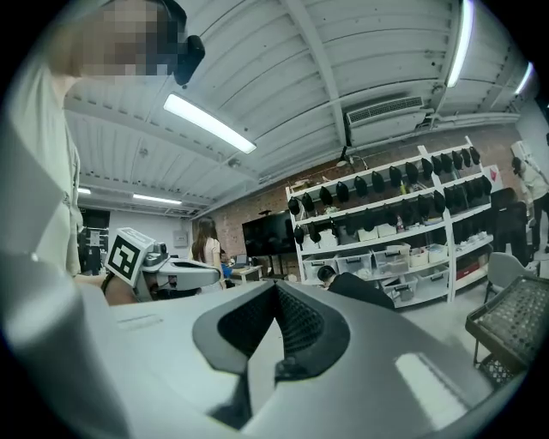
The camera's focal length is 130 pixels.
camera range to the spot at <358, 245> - 1.36 metres
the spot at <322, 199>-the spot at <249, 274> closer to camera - the spot at <322, 199>
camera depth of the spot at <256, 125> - 1.65 metres
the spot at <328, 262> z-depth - 1.47 metres
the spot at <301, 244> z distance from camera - 1.76 metres
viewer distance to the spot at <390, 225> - 1.16 metres
